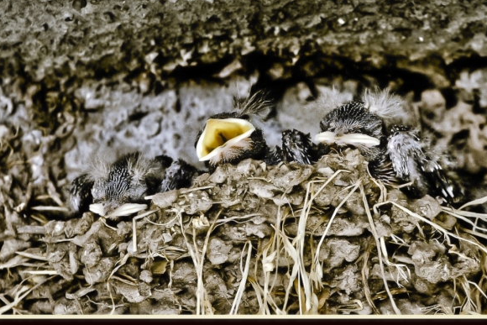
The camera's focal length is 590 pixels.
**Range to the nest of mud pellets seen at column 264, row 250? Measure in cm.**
approx. 13.3 centimeters

